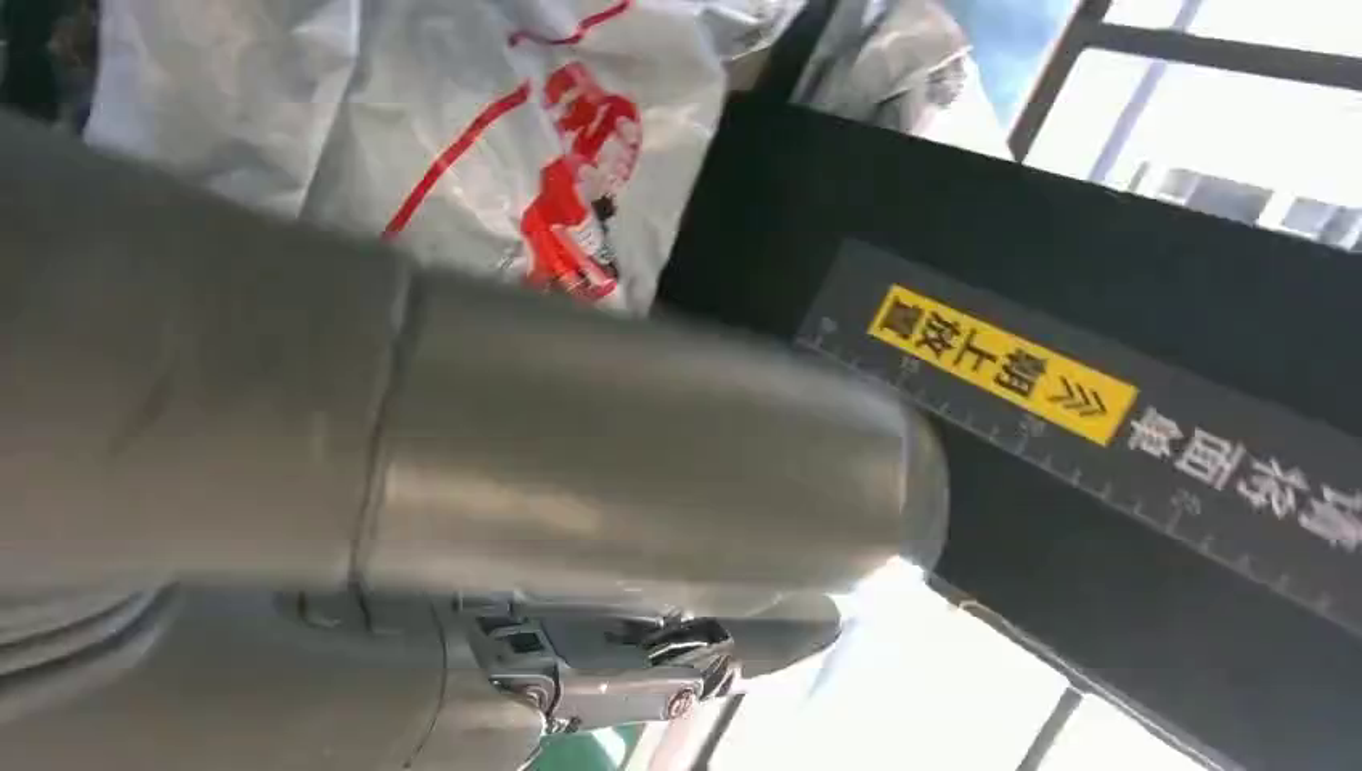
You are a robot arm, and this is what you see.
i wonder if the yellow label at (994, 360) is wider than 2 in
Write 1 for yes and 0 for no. 0
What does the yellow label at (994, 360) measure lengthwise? approx. 3.7 in
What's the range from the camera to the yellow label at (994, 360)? approx. 9.7 in
